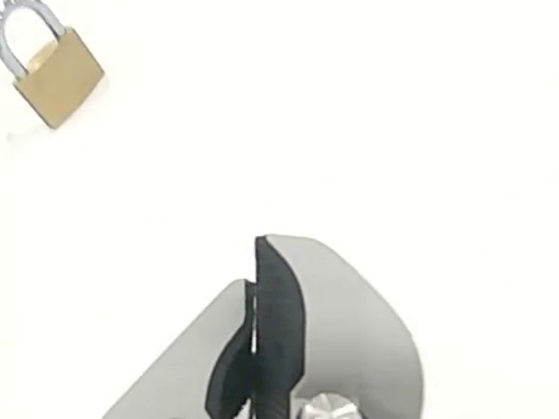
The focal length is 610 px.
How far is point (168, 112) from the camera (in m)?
0.284
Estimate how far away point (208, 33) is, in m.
0.306
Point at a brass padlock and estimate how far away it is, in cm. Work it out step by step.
Pixel: (62, 72)
Edge pixels: (14, 77), (73, 30)
Size in the image = sqrt((73 - 14)^2 + (77 - 30)^2) = 75 px
Physical size: about 3.9 cm
Distance = focal length * physical size / size in the image = 610 * 3.9 / 75 = 31.7 cm
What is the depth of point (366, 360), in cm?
9.7
